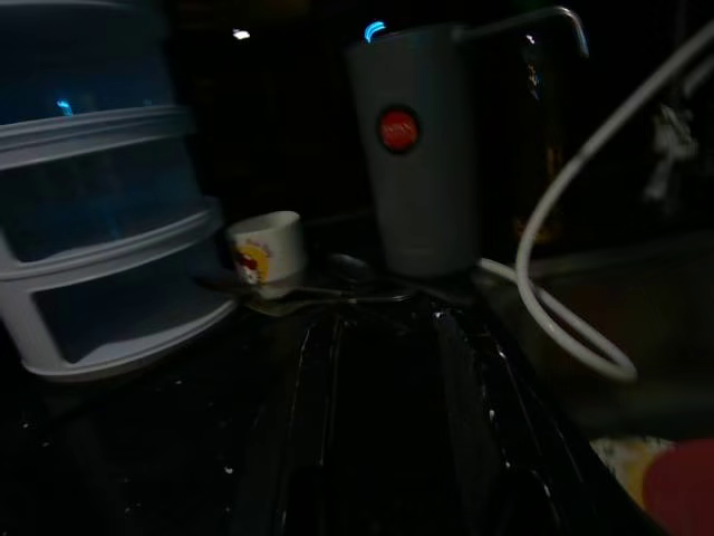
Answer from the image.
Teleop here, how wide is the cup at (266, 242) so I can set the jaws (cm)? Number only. 7.6
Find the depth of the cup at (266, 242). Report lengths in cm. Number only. 47.4
